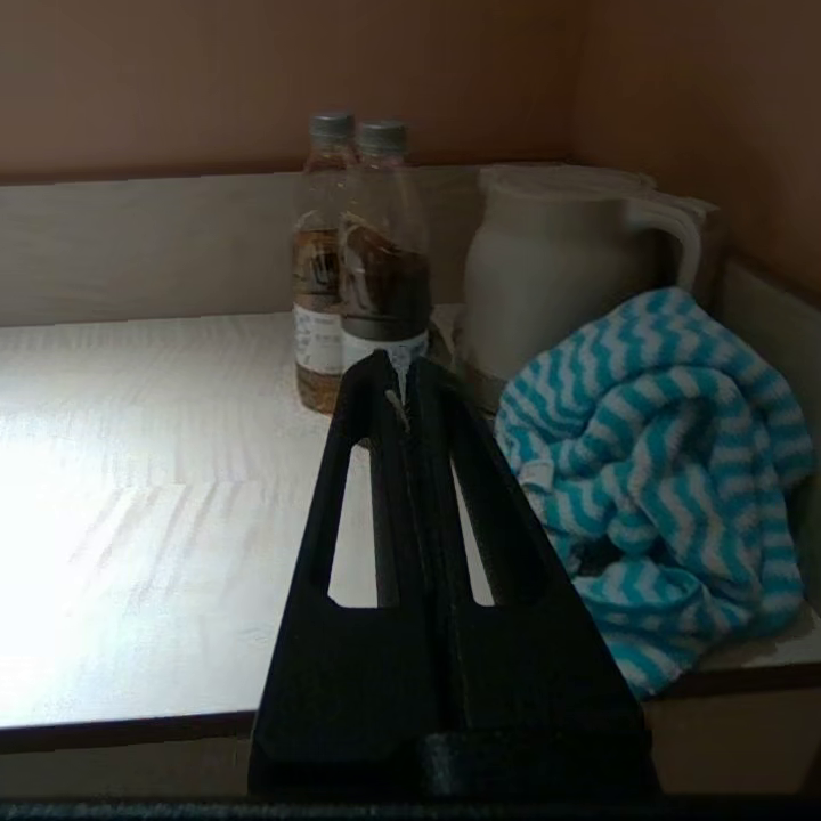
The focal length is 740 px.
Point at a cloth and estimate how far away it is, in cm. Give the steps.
Position in the image: (648, 425)
Edges: (593, 322), (762, 634)
Size in pixels = sqrt((762 - 593)^2 + (634 - 322)^2) = 355 px
Physical size ≈ 19.2 cm
Depth = focal length * physical size / size in pixels = 740 * 19.2 / 355 = 40.0 cm
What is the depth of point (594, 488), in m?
0.408
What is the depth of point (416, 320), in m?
0.512
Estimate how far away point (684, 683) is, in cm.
37.5
